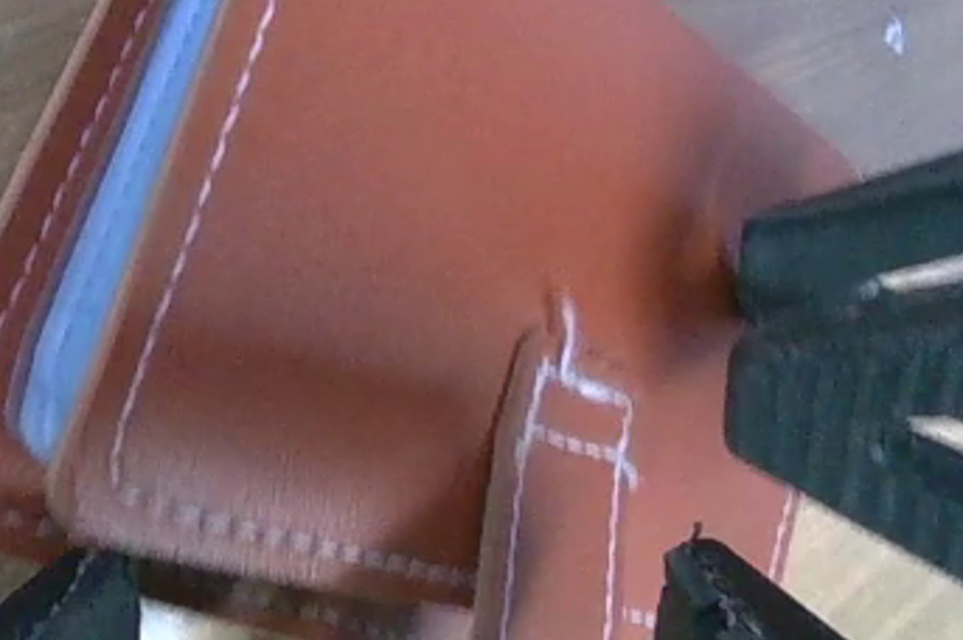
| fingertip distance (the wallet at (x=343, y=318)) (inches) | 1 |
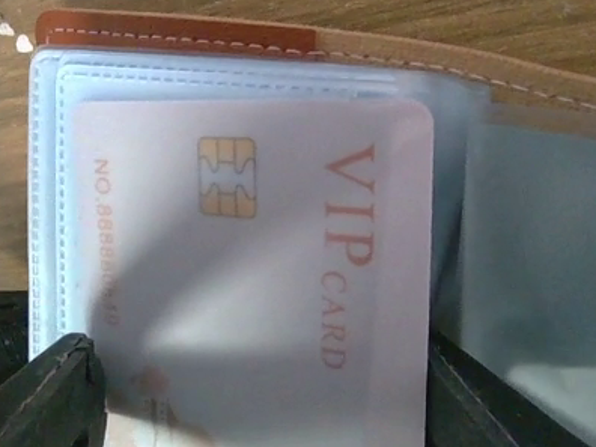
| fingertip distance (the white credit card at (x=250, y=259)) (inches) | 1 |
